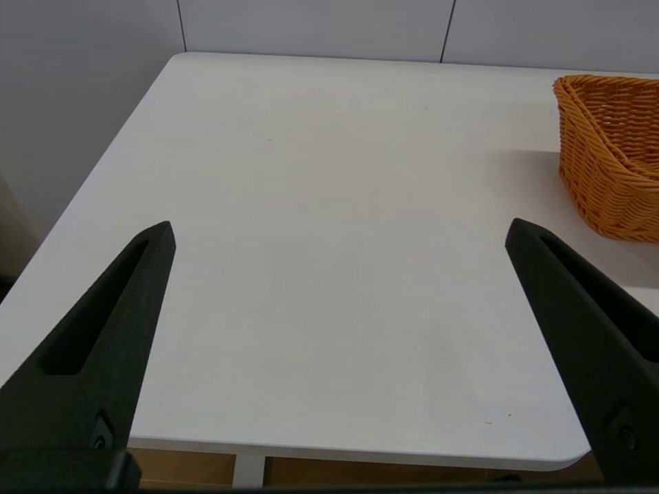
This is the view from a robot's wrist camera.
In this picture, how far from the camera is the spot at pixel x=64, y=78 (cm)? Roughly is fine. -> 71 cm.
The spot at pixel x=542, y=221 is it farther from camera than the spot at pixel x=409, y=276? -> Yes.
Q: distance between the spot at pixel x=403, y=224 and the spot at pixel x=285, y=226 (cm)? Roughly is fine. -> 11 cm.
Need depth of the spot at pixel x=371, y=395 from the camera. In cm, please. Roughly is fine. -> 29 cm.
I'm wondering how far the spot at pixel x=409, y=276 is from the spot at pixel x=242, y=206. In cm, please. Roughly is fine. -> 17 cm.
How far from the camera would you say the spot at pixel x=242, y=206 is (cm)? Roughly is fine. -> 42 cm.
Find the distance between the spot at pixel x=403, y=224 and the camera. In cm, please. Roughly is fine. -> 41 cm.
